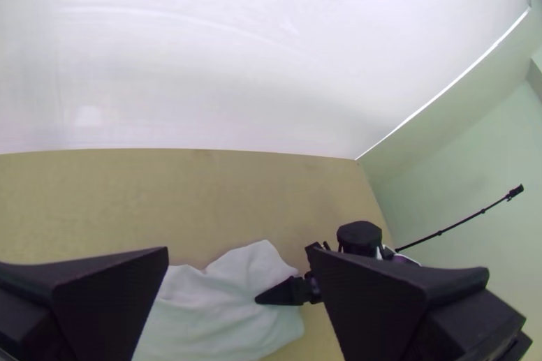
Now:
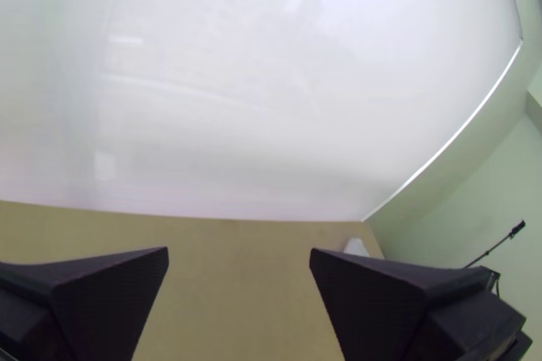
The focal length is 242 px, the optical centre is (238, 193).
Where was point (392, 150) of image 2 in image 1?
[387, 85]
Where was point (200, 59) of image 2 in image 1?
out of view
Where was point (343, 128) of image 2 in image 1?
[333, 53]
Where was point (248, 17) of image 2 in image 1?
out of view
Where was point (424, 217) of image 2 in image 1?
[418, 165]
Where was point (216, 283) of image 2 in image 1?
[189, 220]
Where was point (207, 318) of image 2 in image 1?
[180, 260]
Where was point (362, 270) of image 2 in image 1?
on the gripper
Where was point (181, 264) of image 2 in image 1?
[150, 199]
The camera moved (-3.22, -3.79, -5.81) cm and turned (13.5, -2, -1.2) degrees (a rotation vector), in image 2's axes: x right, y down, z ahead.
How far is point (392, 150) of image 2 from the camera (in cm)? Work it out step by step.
Same point in image 1: (387, 85)
Lens distortion: too large to triangulate
Depth: about 73.6 cm
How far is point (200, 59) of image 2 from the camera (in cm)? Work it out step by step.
Same point in image 1: out of view, so can't triangulate
Depth: about 38.1 cm
